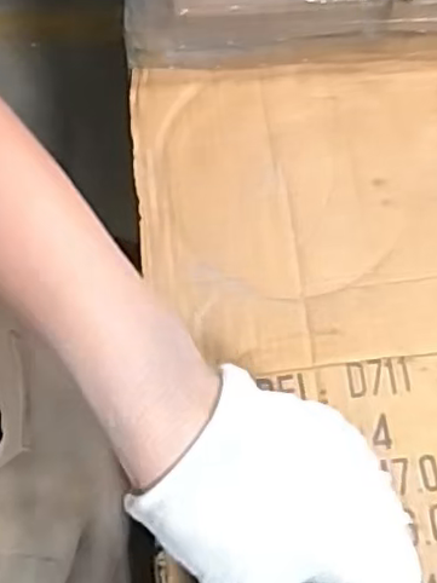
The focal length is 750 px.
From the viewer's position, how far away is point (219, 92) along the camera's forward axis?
497 mm

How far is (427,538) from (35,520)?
214 mm

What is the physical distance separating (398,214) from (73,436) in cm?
23.9

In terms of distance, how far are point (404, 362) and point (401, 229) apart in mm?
84

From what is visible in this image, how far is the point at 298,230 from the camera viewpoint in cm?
47.1

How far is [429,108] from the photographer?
491 millimetres

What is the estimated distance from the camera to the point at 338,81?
0.495 metres

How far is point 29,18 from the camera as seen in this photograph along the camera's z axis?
1.233 metres

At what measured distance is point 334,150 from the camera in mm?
483

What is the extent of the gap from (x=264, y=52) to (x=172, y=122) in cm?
8.1

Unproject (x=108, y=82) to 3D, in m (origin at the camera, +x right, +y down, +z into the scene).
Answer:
(-0.181, -0.346, 1.201)

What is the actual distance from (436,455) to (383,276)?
108 millimetres

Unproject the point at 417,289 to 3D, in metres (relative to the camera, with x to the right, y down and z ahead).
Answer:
(0.121, -0.003, 0.458)

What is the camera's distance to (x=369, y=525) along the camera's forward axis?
0.278 m

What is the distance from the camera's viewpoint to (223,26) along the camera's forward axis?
0.473 meters

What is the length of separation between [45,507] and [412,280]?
249 mm

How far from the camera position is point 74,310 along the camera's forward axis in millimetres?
268

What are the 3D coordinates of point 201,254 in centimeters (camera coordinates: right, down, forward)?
(-1.1, -2.5, 47.3)
